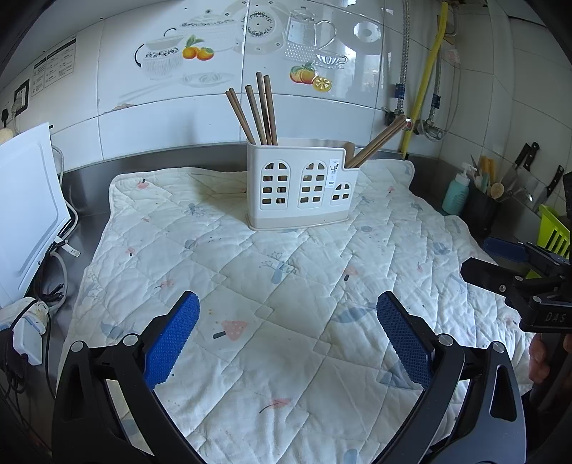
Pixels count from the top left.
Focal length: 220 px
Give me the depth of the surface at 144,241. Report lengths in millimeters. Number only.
312

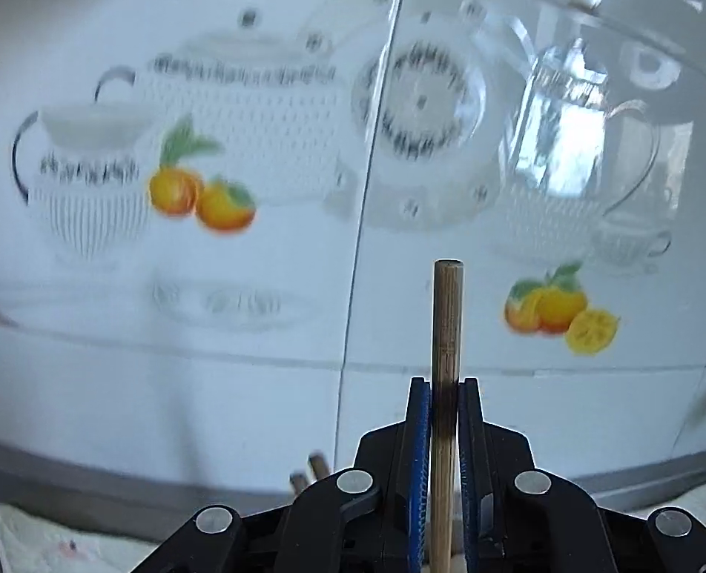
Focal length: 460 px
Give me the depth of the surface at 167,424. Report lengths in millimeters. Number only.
286

